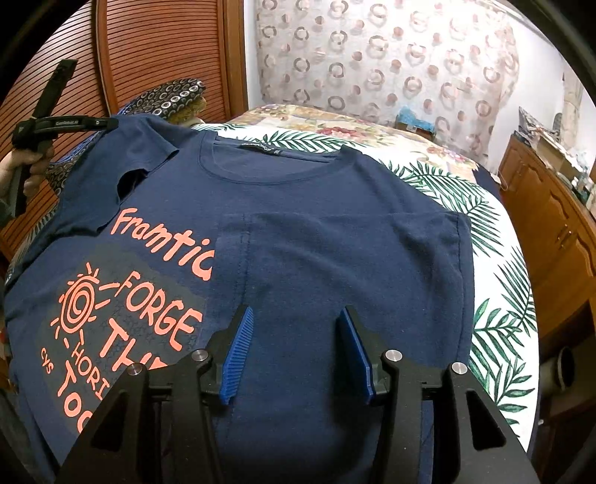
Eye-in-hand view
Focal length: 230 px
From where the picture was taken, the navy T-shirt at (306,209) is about 16.6 centimetres away.
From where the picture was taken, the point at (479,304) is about 11.2 centimetres away.
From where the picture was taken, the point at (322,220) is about 15.5 centimetres away.
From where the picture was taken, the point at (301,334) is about 10.9 centimetres away.
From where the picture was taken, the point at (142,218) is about 16.3 centimetres away.
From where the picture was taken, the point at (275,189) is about 18.4 centimetres away.
